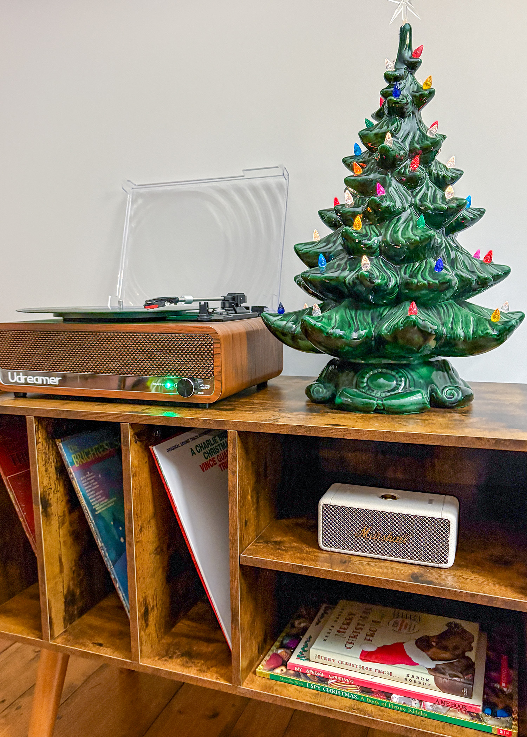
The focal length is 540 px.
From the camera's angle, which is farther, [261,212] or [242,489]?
[261,212]

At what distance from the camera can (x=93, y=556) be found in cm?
109

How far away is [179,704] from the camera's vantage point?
1.29 m

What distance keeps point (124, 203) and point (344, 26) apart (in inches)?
26.1

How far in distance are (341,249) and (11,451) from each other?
0.76m

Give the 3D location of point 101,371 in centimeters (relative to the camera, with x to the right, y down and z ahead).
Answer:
(-28, 0, 92)

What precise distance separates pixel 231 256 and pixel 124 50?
0.61 meters

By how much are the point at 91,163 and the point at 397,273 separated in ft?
3.26

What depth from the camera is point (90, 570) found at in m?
1.08

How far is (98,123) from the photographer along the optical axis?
1.41 m

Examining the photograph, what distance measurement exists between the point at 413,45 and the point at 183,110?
55 cm

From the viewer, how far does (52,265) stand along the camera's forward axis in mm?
1494

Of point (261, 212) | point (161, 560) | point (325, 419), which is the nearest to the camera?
point (325, 419)

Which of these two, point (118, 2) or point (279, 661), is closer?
point (279, 661)

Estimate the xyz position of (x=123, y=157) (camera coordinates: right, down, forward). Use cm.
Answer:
(-36, -55, 139)

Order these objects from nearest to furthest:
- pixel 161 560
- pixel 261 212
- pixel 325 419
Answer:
pixel 325 419, pixel 161 560, pixel 261 212

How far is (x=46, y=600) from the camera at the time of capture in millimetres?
958

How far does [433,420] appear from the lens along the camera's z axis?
30.2 inches

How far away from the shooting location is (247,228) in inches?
50.5

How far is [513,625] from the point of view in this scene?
3.38ft

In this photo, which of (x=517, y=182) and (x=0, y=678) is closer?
(x=517, y=182)

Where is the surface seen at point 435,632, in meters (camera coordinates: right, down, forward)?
(0.31, 0.48, 0.97)

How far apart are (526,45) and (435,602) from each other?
3.64 ft
